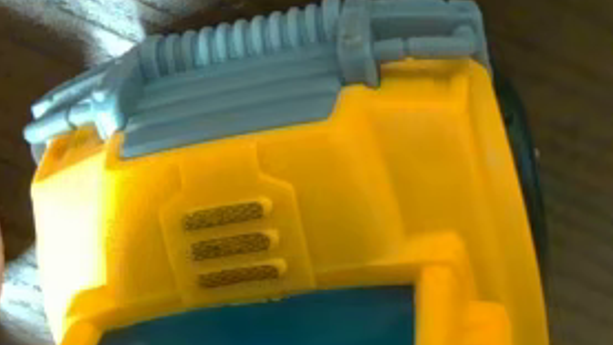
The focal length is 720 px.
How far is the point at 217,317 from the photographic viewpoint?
0.238 ft

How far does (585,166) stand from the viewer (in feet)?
0.371

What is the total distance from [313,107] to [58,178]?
0.030 meters

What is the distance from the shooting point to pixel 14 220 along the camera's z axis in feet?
0.406

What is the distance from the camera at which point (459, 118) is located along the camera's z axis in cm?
7.5

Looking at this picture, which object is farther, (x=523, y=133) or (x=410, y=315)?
(x=523, y=133)

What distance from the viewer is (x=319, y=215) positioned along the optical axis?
2.87 inches

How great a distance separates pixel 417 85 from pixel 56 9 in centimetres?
5.9

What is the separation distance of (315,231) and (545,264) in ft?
0.199

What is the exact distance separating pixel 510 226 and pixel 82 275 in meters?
0.047

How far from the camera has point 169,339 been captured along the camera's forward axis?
7.1cm

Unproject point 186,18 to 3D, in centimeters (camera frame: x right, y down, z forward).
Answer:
(-1.7, -2.2, 10.8)

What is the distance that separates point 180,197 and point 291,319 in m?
0.017

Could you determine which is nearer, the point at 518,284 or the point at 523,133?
the point at 518,284

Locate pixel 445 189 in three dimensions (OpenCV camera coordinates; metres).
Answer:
(0.015, 0.002, 0.075)

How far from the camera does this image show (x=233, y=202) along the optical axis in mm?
73

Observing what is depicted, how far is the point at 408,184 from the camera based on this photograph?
7.6 centimetres

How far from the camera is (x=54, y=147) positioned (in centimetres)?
8.7

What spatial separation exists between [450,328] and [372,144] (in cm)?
2.1

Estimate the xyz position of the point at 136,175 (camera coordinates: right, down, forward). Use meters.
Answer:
(-0.017, 0.000, 0.074)
